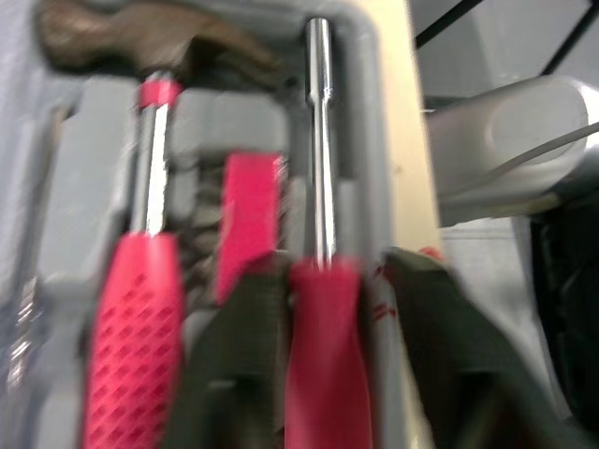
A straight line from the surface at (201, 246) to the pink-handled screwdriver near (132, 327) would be 27 mm long.
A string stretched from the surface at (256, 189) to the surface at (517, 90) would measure 221 mm.
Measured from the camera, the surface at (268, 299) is 75 mm away.
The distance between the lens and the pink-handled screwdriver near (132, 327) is 93 mm.
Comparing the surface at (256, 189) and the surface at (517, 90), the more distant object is the surface at (517, 90).
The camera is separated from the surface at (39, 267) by 95 mm.
